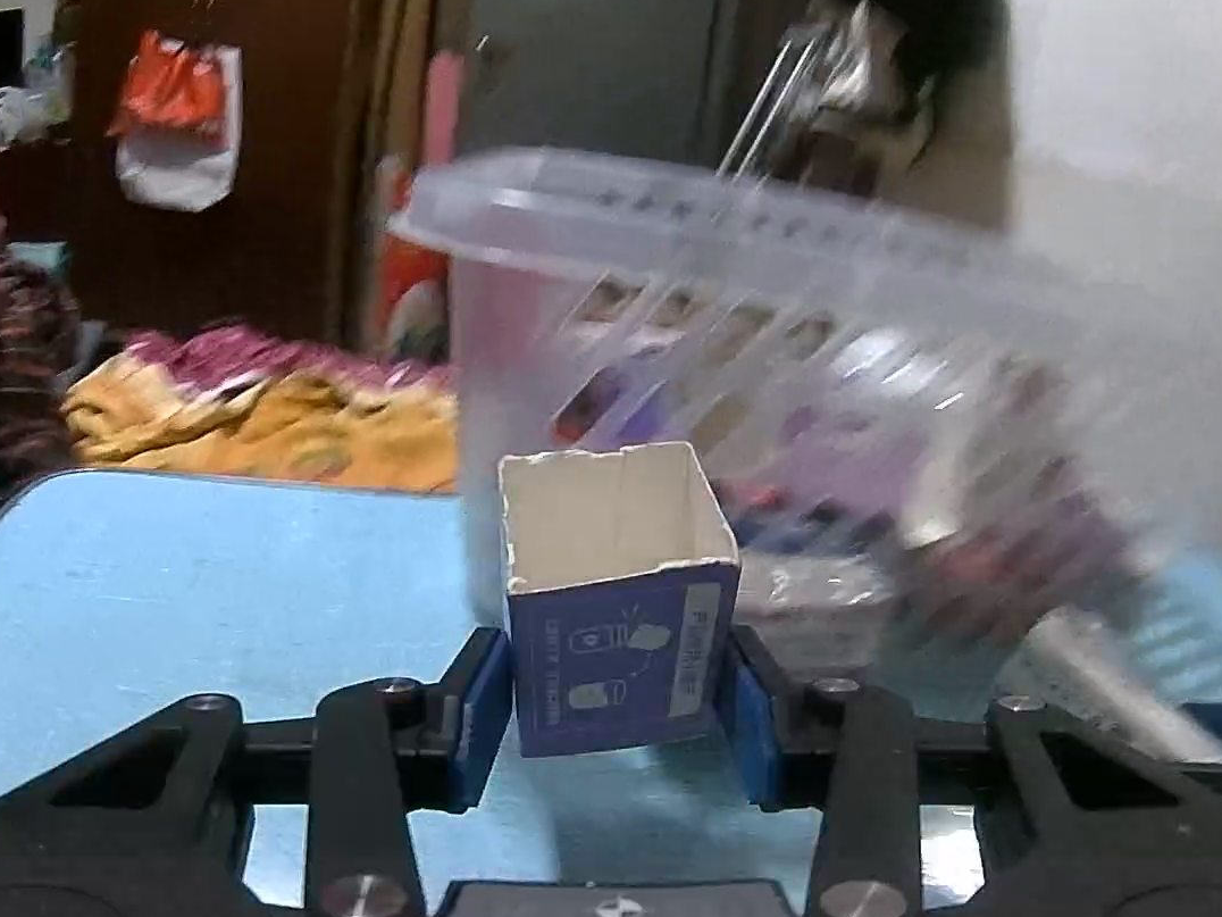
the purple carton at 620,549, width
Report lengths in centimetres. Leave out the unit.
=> 3.5
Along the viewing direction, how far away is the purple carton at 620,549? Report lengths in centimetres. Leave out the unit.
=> 14.4
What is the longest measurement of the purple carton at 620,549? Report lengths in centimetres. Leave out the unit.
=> 5.0
